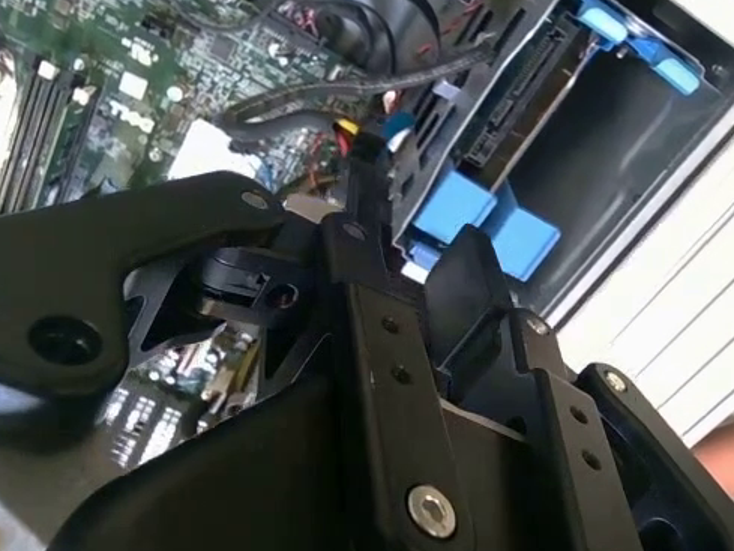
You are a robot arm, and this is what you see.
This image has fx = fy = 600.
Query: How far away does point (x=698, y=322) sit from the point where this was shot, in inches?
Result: Somewhere near 16.8 inches.
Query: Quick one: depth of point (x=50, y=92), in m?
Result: That's 0.330 metres.
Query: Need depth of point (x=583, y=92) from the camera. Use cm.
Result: About 29.4 centimetres.
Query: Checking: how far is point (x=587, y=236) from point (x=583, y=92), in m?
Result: Straight line: 0.099 metres.
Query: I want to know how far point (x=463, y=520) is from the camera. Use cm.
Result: Maybe 6.8 centimetres.
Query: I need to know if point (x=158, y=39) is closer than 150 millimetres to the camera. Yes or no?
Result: No.
